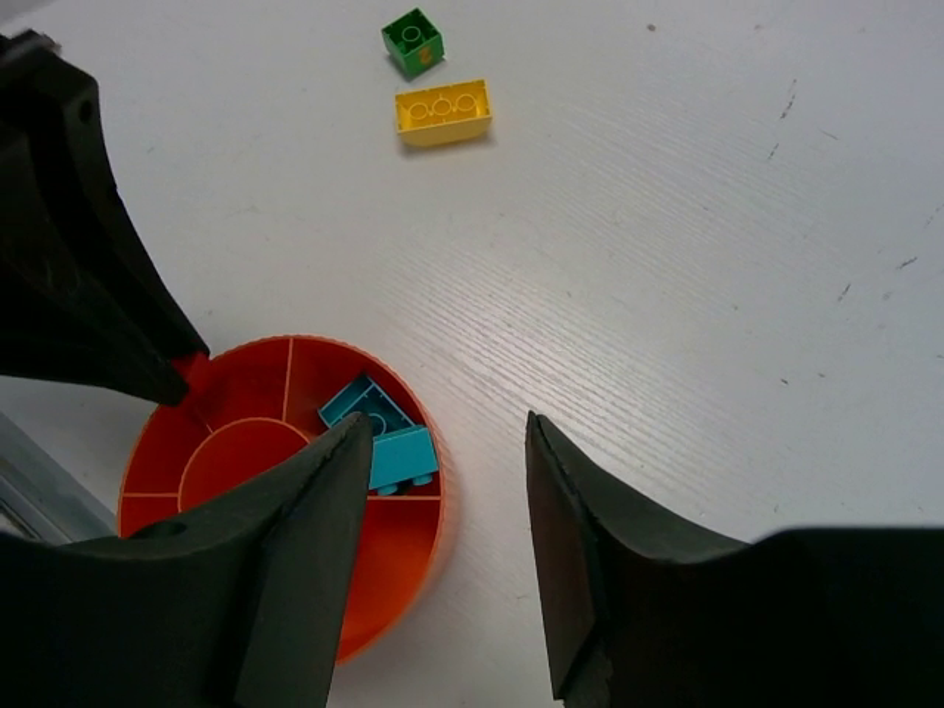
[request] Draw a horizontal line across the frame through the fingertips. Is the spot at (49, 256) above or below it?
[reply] Above.
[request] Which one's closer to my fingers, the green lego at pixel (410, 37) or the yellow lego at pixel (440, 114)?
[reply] The yellow lego.
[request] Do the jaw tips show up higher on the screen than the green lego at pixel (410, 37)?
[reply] No.
